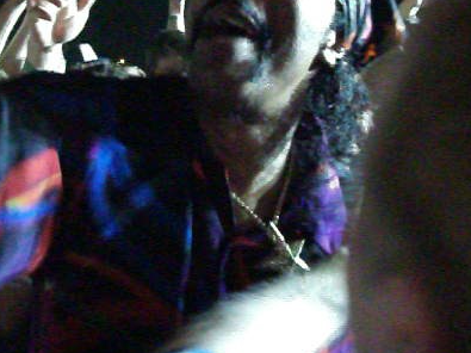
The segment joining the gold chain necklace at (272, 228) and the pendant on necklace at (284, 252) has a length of 3.9 centimetres.
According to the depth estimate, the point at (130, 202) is 109.6 centimetres from the camera.
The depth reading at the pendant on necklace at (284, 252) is 115.5 centimetres.
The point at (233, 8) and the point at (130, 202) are 30.3 centimetres apart.
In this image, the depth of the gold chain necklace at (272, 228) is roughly 118.5 centimetres.
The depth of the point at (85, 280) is 105.6 centimetres.
